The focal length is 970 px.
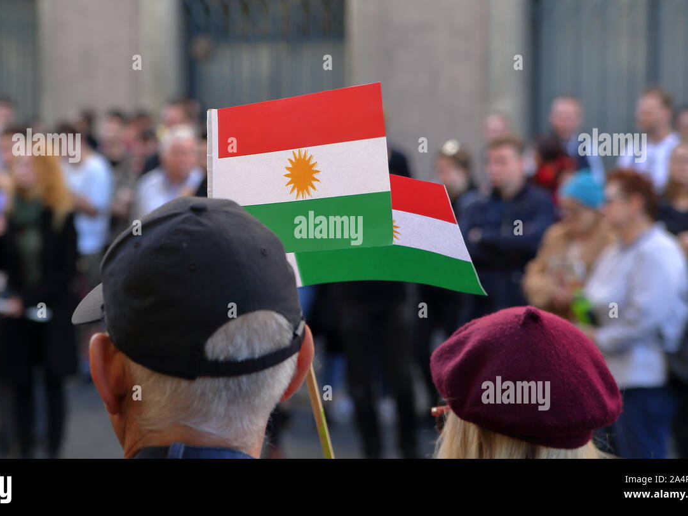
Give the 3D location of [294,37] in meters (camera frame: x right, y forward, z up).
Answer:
(-0.59, 11.50, 2.62)

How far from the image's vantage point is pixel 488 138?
8208 mm

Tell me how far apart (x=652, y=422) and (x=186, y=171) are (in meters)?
3.42

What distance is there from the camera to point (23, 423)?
5.52 meters

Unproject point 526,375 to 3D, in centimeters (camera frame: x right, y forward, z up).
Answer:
(33, 174, -21)

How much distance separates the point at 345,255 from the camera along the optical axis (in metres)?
2.39

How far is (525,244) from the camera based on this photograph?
5.56m

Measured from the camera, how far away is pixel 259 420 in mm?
1457

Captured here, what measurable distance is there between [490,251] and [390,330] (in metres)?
0.75

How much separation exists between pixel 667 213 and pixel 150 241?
461 cm

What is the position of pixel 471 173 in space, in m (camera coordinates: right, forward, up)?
(0.93, 7.16, 0.62)

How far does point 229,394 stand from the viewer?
1.42 metres

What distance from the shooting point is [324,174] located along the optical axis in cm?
213

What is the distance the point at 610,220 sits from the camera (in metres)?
4.46

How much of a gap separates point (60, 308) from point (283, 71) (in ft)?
22.1

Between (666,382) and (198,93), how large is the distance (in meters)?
8.64

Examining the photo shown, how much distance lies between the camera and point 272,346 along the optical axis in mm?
1443

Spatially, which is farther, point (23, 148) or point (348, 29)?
point (348, 29)

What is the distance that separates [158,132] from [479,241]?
16.2 ft

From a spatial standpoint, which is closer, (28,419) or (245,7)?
(28,419)

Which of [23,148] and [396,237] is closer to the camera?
[396,237]

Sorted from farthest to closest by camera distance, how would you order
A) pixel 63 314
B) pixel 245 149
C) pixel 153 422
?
pixel 63 314
pixel 245 149
pixel 153 422

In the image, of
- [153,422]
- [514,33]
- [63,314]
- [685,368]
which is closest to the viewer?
[153,422]
